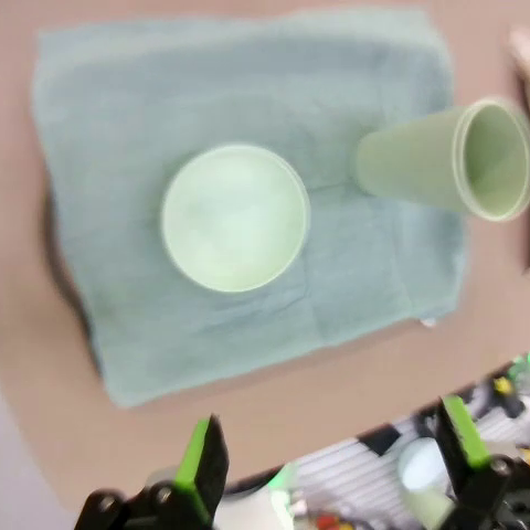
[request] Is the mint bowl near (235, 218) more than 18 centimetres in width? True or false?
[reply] false
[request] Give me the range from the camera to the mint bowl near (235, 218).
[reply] 34.3 centimetres
